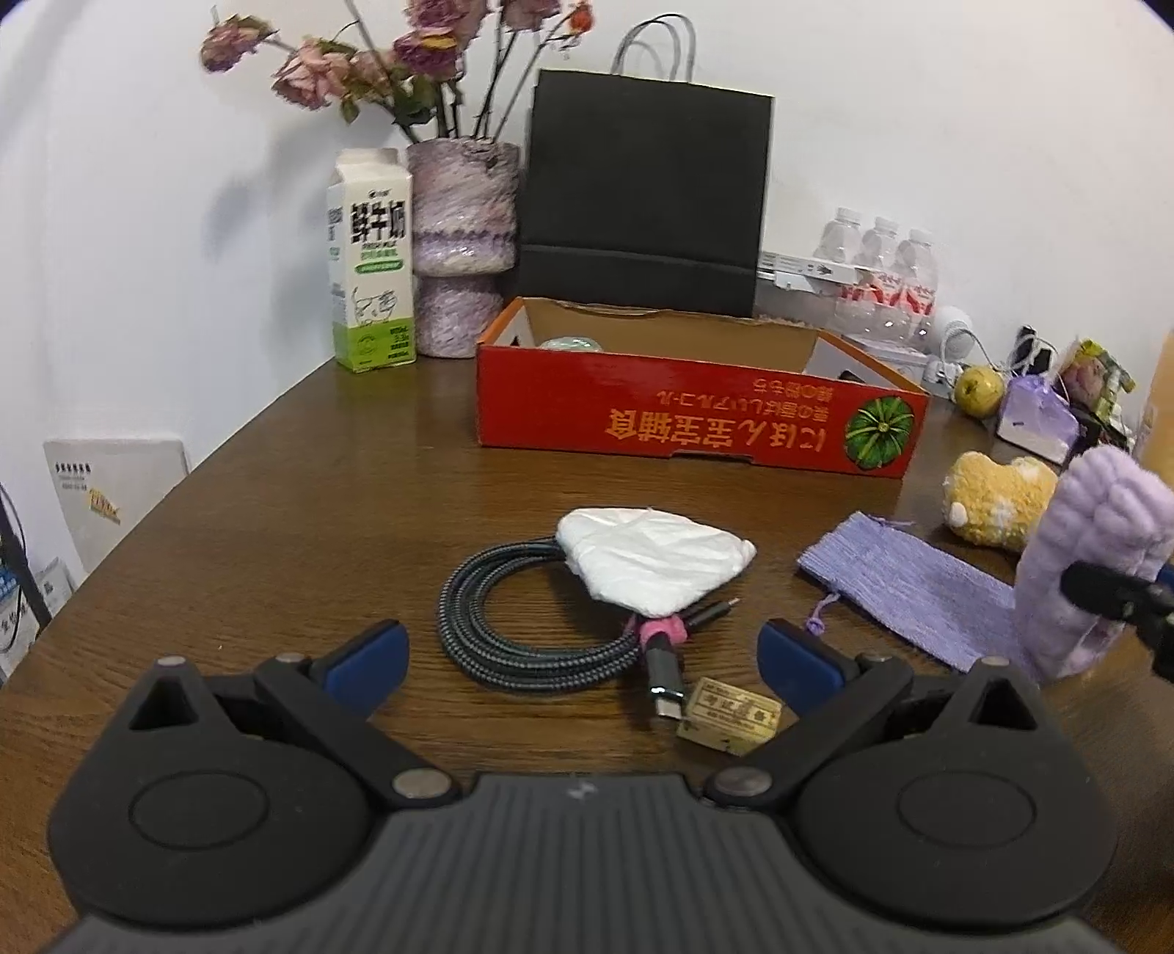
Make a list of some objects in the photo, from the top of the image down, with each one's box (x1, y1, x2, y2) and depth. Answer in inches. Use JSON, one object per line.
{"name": "black paper bag", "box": [517, 70, 773, 316], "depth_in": 20.1}
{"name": "flower vase", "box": [407, 138, 519, 357], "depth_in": 19.2}
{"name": "milk carton", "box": [327, 148, 415, 372], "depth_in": 18.3}
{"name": "clear plastic bottle", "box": [812, 207, 861, 263], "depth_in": 24.2}
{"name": "clear plastic bottle", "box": [889, 229, 938, 324], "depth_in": 24.3}
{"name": "red cardboard box", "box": [476, 298, 928, 478], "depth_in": 13.6}
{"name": "yellow round fruit", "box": [954, 366, 1005, 420], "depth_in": 21.7}
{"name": "yellow plush toy", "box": [944, 451, 1057, 553], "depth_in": 10.7}
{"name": "white cloth", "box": [555, 508, 756, 619], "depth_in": 8.2}
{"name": "purple cloth", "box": [798, 512, 1038, 677], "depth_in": 9.1}
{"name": "black braided cable", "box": [437, 537, 640, 693], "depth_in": 7.3}

